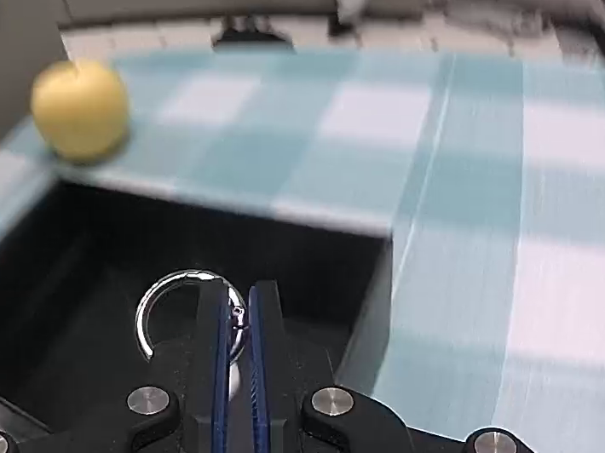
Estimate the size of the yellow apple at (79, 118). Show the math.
True size ≈ 7.7 cm
Edges: (79, 60), (79, 162)
Size in the image = 162 - 60 = 102 px
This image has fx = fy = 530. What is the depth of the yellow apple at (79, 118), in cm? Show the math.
Distance = focal length × true size / size in the image = 530 × 7.7 / 102 = 40.0 cm
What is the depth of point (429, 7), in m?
1.310
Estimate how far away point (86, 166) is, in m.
0.399
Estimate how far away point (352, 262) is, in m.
0.204
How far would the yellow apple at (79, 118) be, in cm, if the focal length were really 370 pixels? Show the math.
Distance = focal length × true size / size in the image = 370 × 7.7 / 102 = 27.9 cm
